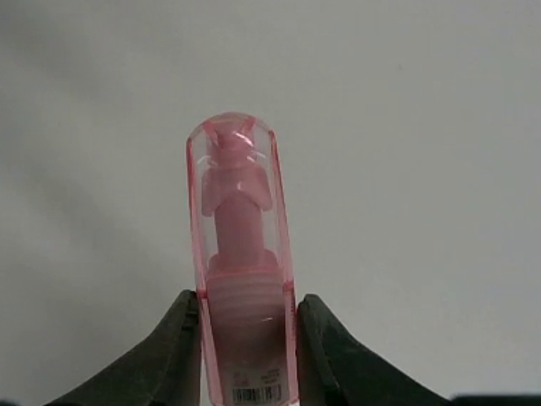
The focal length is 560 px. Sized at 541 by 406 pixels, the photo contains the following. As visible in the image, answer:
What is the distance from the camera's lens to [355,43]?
14.66 inches

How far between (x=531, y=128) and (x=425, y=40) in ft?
0.298

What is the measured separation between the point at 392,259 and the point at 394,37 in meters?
0.153

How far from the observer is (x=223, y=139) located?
12.1cm

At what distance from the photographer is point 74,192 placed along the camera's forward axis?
0.313 meters

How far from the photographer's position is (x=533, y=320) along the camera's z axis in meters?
0.325

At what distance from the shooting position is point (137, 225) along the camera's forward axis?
0.312m

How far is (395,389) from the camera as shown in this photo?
0.083 metres

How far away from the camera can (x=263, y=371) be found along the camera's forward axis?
135mm

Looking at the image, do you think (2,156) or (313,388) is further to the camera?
(2,156)

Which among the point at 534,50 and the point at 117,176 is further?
the point at 534,50

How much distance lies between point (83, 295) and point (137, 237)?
42 millimetres

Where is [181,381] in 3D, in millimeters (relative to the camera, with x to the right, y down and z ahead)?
(-15, 29, 91)

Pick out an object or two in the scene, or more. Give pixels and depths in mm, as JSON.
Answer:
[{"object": "pink stick", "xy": [242, 261], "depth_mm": 128}]

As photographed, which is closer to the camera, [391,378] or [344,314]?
[391,378]

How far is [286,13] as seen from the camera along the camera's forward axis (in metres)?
0.372

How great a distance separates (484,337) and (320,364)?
0.256m

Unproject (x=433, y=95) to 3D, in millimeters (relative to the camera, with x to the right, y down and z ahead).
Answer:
(106, -70, 367)
